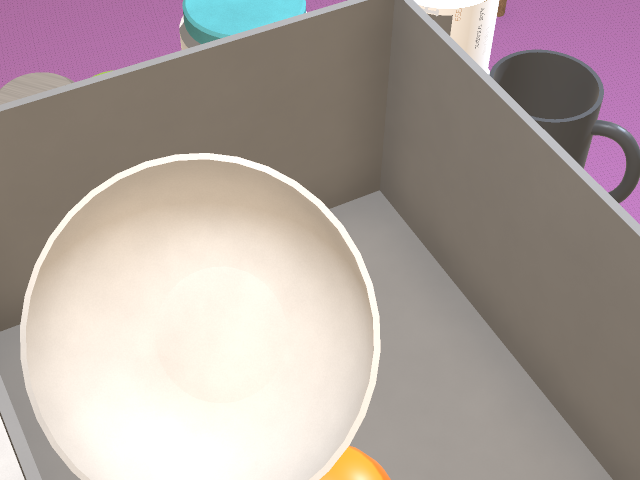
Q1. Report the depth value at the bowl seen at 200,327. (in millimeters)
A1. 528 mm.

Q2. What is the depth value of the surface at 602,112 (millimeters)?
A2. 1988 mm.

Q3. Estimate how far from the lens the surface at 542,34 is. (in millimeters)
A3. 2152 mm.

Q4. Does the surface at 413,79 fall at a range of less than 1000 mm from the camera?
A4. Yes.

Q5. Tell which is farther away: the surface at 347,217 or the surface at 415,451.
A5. The surface at 347,217.

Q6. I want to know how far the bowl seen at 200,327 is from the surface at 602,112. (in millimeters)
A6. 1602 mm.

